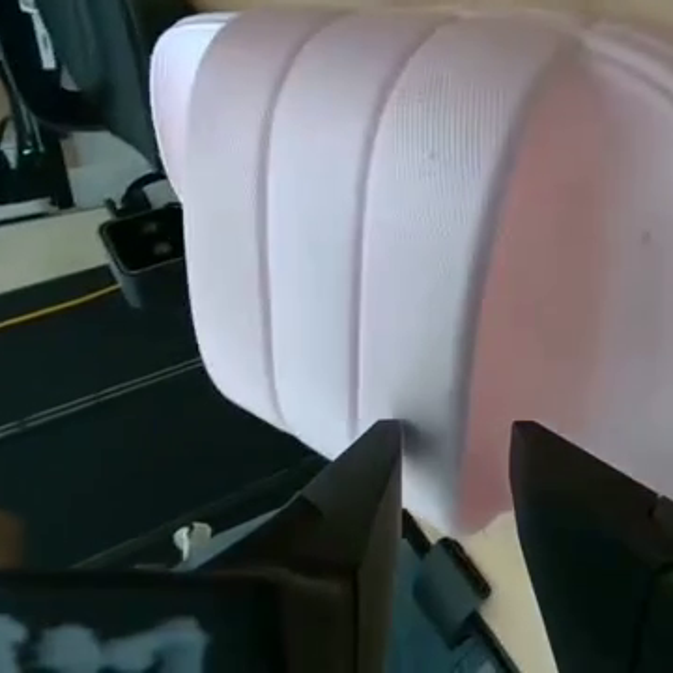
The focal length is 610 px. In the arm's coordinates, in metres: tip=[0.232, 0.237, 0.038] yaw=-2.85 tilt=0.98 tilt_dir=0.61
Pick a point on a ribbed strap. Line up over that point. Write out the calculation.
Ribbed strap: at (438, 449)
Where the gripper would land: (453, 443)
Gap right in the picture ≈ 0.001 m
Gap up in the picture ≈ 0.002 m
Picture right, in the arm's axes = (cos(yaw), sin(yaw)) = (cos(-2.85), sin(-2.85)) = (-0.958, -0.287)
Picture up, in the arm's axes = (-sin(yaw), cos(yaw)) = (0.287, -0.958)
Move = gap right × picture right + gap up × picture up = 0.001 × (-0.958, -0.287) + 0.002 × (0.287, -0.958) = (0.000, -0.002) m
Target = tip + move = (0.232, 0.237) + (0.000, -0.002) = (0.232, 0.235) m
Distance to move = √(0.000² + (-0.002)²) = 0.002 m
Lined up before the move (within 0.02 m)? 0.002 < 0.02, so yes
